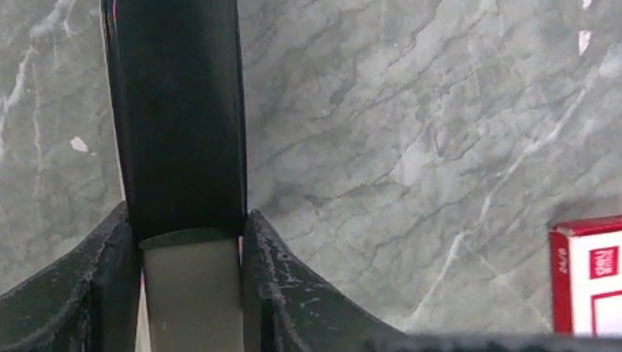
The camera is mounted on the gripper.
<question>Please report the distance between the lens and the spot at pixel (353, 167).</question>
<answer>Around 0.189 metres</answer>
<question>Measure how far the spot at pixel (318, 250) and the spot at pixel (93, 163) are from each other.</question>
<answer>Around 0.075 metres</answer>
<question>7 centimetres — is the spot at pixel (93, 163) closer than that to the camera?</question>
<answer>Nope</answer>
